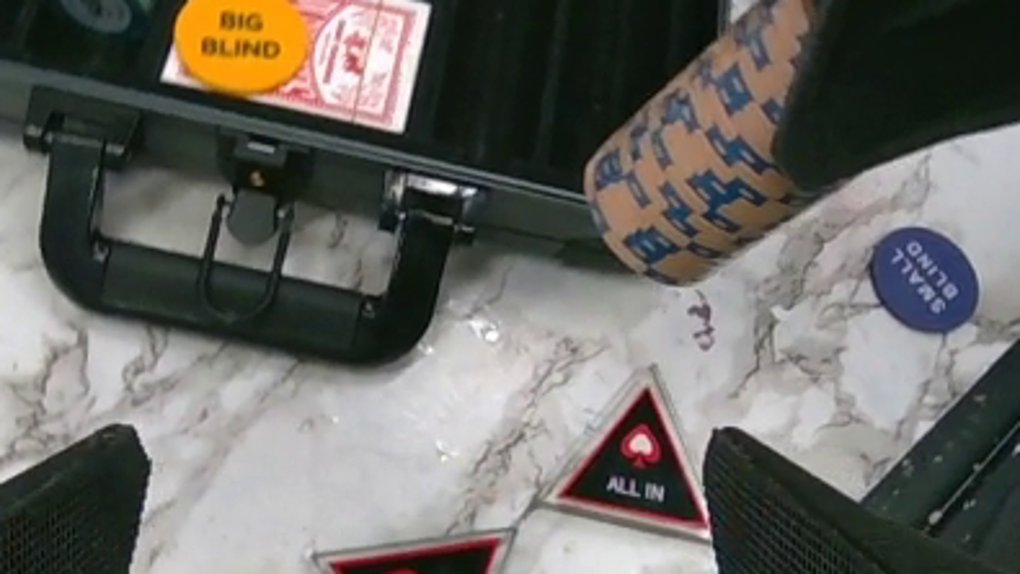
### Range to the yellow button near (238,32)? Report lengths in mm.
376 mm.

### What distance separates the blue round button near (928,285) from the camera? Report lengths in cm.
42.2 cm.

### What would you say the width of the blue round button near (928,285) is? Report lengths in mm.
46 mm.

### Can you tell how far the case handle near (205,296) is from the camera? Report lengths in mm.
339 mm.

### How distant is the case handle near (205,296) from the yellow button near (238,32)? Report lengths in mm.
106 mm.

